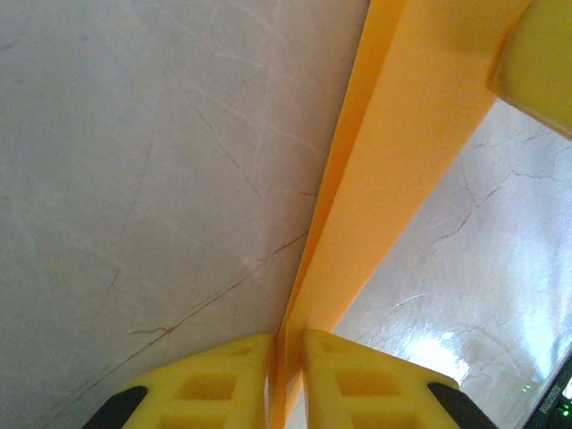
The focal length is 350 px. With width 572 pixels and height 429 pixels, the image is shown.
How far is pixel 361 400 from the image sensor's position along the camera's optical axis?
0.058 m

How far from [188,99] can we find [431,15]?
2.62 inches

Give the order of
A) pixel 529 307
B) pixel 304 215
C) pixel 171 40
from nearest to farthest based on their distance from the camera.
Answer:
pixel 171 40 → pixel 304 215 → pixel 529 307

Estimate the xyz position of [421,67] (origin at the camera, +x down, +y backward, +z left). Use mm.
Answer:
(-40, -94, -38)

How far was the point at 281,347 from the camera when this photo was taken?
9.2 centimetres

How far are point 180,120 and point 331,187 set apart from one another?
4.2 centimetres

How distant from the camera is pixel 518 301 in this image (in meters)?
0.225

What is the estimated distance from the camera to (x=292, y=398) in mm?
98

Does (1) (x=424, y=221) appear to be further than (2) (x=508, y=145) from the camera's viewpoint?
No

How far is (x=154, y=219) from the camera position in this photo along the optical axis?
6.5 centimetres

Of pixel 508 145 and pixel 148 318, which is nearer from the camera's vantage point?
pixel 148 318

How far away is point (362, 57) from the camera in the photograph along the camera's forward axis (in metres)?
0.085

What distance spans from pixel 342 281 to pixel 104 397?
6.5cm

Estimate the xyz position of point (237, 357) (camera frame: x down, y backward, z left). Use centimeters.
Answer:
(3.0, -7.4, 0.9)

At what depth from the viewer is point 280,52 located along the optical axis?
0.241ft

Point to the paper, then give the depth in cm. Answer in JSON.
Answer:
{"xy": [420, 134], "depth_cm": 10.4}

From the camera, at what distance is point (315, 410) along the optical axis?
0.202ft

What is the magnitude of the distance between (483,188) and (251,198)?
0.120 m
